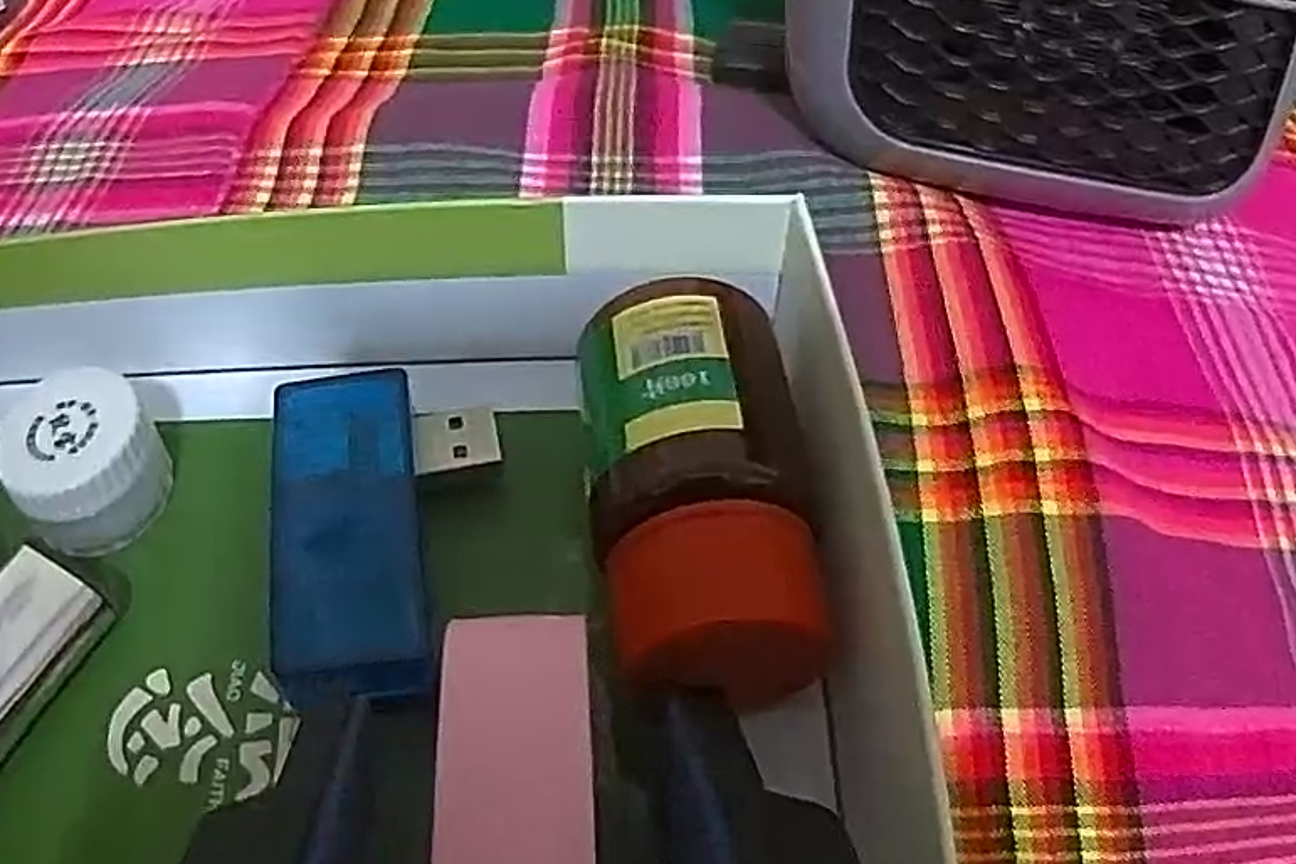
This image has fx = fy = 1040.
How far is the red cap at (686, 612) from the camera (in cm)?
12.6
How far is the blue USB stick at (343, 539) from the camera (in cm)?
15.2
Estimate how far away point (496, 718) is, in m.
0.12
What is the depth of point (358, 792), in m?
0.10
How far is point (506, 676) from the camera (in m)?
0.12
